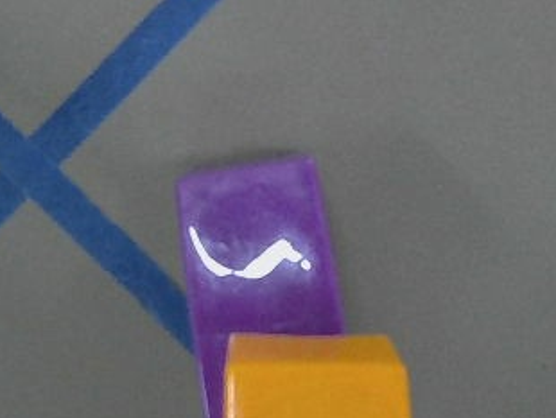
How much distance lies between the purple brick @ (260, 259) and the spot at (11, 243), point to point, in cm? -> 6.5 centimetres
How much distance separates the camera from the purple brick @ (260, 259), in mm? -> 174 millimetres
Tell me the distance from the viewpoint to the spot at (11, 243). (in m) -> 0.199 metres
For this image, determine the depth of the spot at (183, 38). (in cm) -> 19.4 centimetres
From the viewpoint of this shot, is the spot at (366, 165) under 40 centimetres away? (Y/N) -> Y
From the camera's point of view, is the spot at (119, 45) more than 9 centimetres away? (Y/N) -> Y
